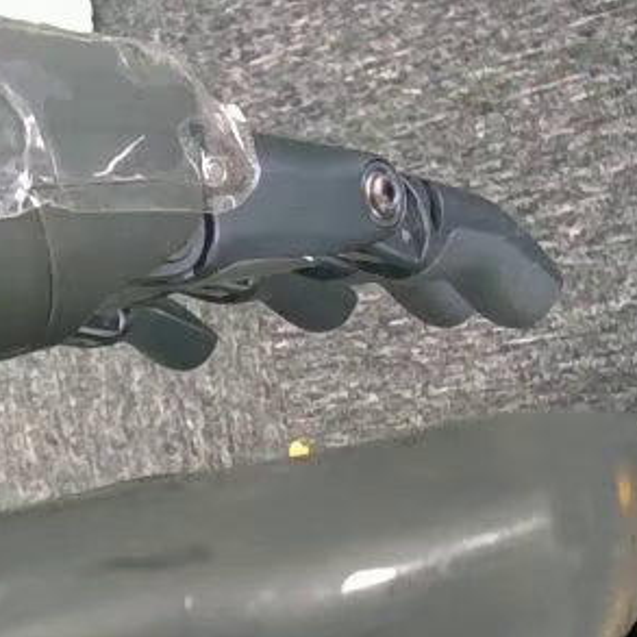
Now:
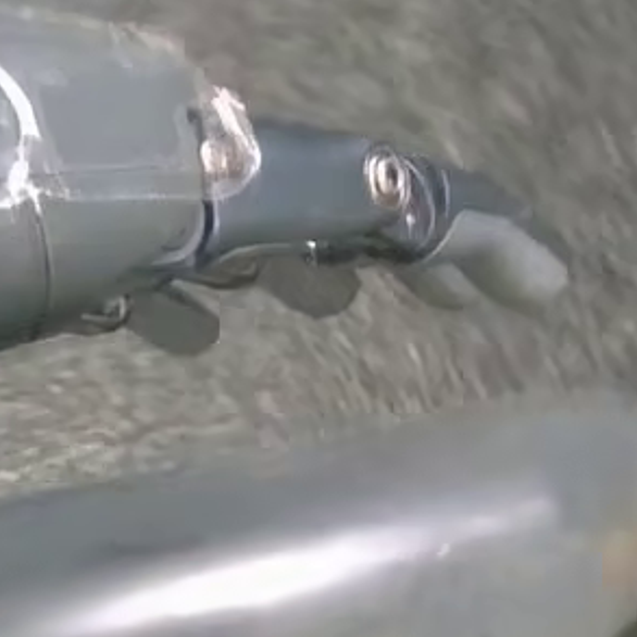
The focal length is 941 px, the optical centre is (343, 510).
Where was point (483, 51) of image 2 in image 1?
out of view
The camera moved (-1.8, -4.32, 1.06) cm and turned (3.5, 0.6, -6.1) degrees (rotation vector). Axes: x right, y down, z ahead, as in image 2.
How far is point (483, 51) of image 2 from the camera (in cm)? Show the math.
Match in image 1: out of view, so can't triangulate
Estimated depth ≈ 56.6 cm
